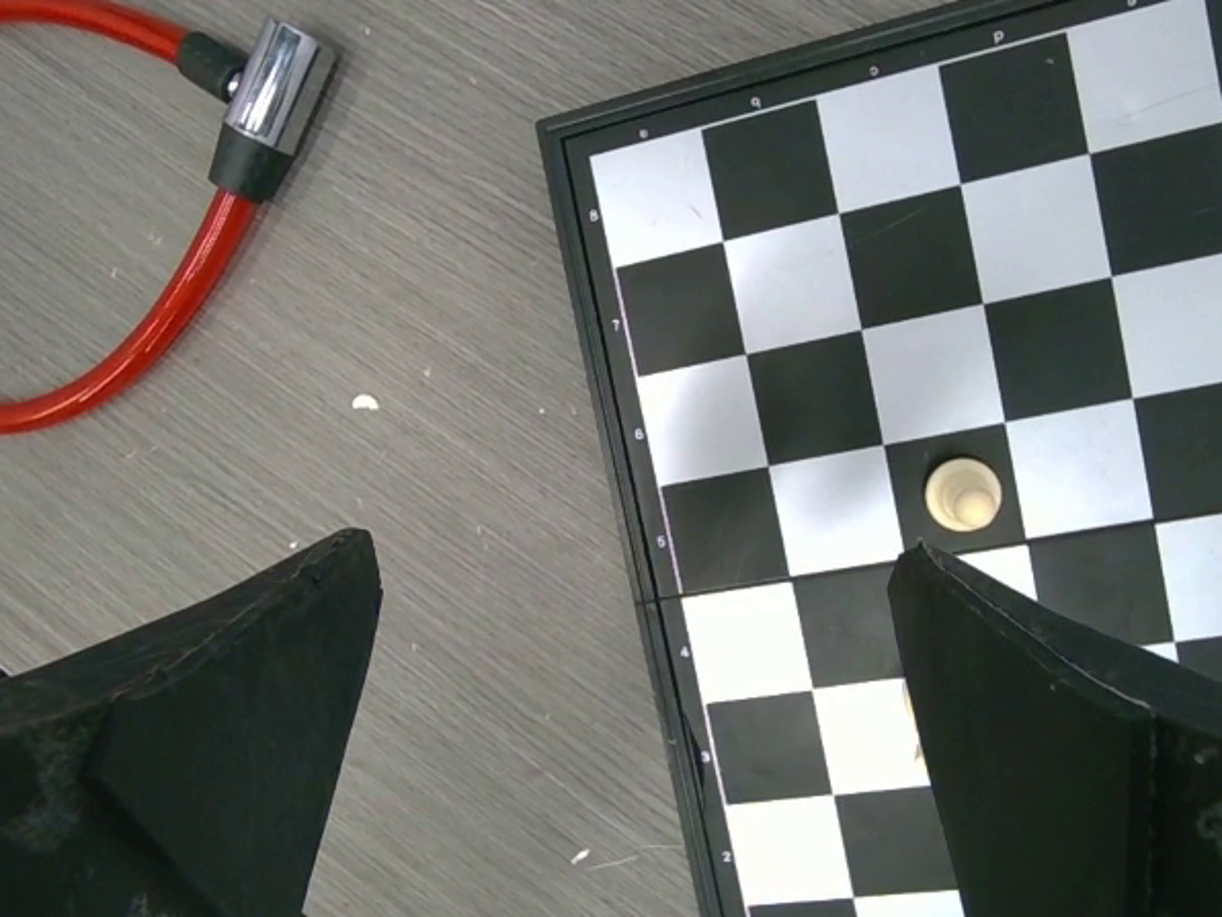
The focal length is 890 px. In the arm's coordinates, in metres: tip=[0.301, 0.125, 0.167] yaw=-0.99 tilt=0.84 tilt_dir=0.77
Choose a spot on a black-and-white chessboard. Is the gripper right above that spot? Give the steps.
Black-and-white chessboard: at (1077, 234)
Going straight down, the gripper lands at: (726, 484)
Offset right in the image ≈ 0.101 m
Offset up in the image ≈ 0.075 m
Image right, in the arm's axes = (cos(yaw), sin(yaw)) = (cos(-0.99), sin(-0.99)) = (0.549, -0.836)
Image up, in the arm's axes = (-sin(yaw), cos(yaw)) = (0.836, 0.549)
Move = offset right × image right + offset up × image up = 0.101 × (0.549, -0.836) + 0.075 × (0.836, 0.549) = (0.118, -0.043) m
New position = tip + move = (0.301, 0.125) + (0.118, -0.043) = (0.419, 0.082) m
Distance to move = √(0.118² + (-0.043)²) = 0.126 m
Lined up (within 0.02 m)? 0.126 ≥ 0.02, so no
